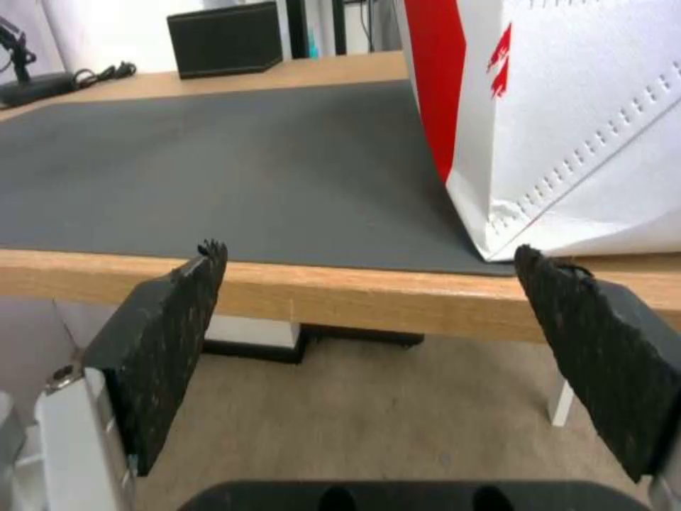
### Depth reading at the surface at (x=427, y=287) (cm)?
Approx. 21.6 centimeters.

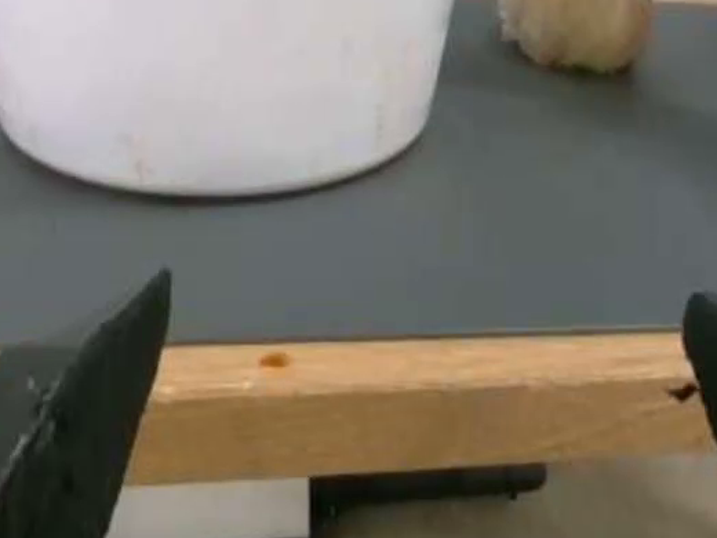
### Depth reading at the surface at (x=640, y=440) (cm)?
Approx. 20.8 centimeters.

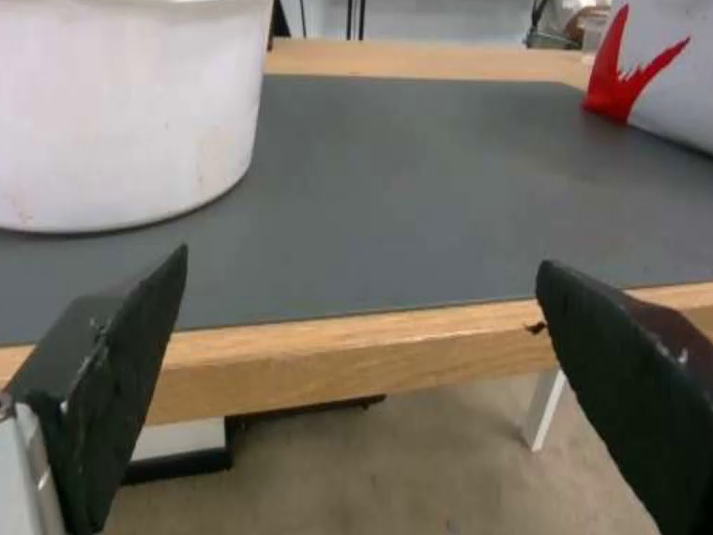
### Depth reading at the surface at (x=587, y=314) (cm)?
Approx. 10.9 centimeters.

